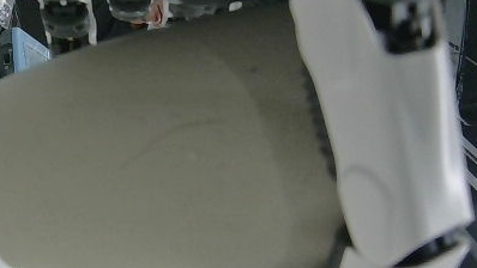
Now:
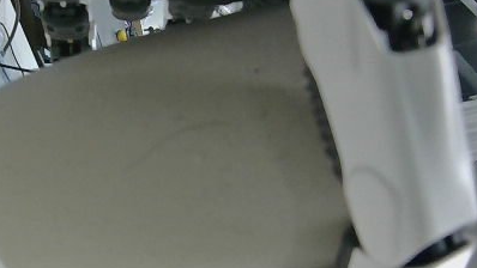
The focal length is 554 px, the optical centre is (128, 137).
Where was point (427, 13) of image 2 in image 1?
on the gripper
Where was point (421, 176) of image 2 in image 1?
moved
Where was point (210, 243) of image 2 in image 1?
moved
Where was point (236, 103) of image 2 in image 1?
moved
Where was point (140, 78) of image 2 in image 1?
moved
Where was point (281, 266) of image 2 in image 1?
moved
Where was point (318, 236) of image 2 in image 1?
moved
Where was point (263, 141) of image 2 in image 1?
moved
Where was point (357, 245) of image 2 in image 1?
on the gripper
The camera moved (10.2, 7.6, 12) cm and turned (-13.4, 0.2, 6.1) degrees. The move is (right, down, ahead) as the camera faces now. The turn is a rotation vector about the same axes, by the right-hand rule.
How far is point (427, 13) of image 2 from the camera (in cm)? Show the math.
In image 1: it moves with the camera, so can't triangulate
Estimated depth ≈ 7.1 cm
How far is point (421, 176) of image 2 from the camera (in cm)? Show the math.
In image 1: it moved, so can't triangulate
Estimated depth ≈ 7.5 cm
